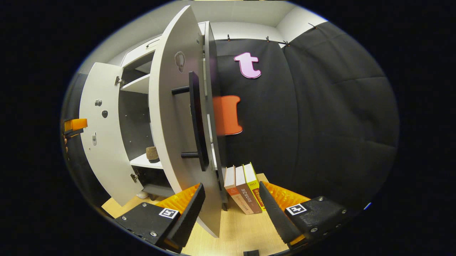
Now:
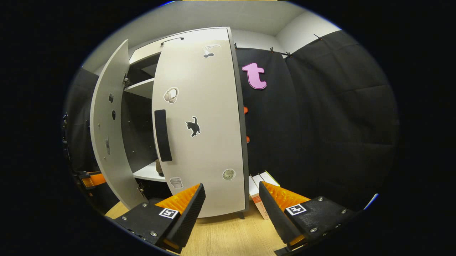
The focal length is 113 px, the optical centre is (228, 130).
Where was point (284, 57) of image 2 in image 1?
[282, 46]
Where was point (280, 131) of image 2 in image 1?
[274, 121]
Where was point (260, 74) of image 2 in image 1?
[253, 63]
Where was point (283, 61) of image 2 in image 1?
[280, 50]
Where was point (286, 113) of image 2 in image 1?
[282, 103]
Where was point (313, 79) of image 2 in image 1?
[311, 67]
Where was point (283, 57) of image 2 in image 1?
[281, 45]
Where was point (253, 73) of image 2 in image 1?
[246, 62]
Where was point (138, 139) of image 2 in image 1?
[135, 131]
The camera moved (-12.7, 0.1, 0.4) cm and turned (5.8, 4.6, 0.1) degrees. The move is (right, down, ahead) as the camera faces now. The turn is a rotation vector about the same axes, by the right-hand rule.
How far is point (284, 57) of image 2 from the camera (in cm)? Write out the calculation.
In image 1: (282, 46)
Lens distortion: too large to triangulate
Depth by eye ≈ 91.0 cm
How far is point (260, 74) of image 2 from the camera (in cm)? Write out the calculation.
In image 1: (253, 63)
Lens distortion: too large to triangulate
Depth by eye ≈ 86.0 cm
